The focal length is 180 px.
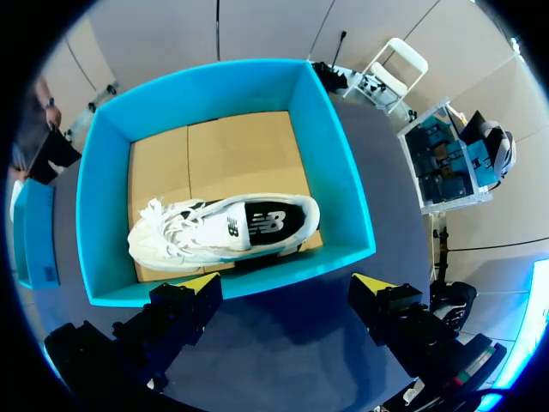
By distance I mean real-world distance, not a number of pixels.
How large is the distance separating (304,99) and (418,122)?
1.541 meters

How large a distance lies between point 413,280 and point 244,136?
1.703 feet

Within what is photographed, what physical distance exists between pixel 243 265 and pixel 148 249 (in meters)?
0.148

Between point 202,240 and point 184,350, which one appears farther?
point 184,350

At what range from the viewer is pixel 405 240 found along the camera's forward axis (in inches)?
14.35

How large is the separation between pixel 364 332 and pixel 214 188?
430mm

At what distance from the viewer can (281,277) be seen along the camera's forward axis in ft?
0.528

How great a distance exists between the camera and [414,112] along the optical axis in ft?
5.082

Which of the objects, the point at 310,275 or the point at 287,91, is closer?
the point at 310,275

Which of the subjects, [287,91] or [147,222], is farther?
[287,91]

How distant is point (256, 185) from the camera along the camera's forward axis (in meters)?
0.306

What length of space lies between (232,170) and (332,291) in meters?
0.286

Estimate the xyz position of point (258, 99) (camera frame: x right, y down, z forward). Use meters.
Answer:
(-0.052, -0.208, 0.288)

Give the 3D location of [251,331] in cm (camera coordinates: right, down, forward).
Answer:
(-6.2, 21.5, 26.5)

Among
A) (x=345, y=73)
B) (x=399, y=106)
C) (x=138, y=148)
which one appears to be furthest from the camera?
(x=399, y=106)

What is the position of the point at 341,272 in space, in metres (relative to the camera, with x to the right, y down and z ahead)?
(0.104, 0.116, 0.317)

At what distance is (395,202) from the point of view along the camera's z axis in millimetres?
374

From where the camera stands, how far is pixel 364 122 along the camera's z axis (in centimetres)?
39.6

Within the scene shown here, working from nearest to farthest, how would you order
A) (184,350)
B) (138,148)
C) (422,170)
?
(184,350) → (138,148) → (422,170)

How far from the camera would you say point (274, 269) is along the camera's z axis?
20.2 cm

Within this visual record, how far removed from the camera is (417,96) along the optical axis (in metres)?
1.359

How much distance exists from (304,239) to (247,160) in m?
0.188

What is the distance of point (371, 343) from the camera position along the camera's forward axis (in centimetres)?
30.5
